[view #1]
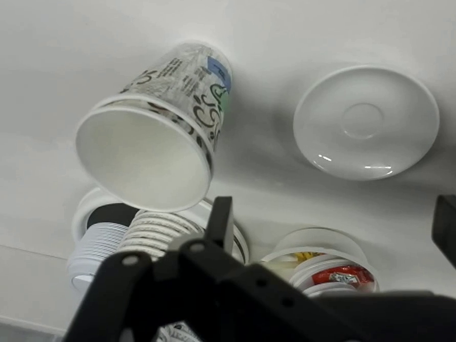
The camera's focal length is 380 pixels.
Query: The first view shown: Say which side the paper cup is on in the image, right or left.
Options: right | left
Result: left
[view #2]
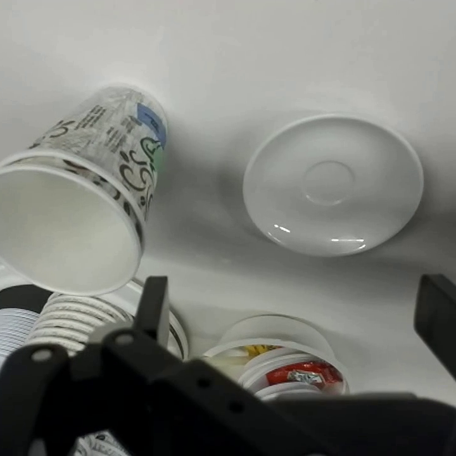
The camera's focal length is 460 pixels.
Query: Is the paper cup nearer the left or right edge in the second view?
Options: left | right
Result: left
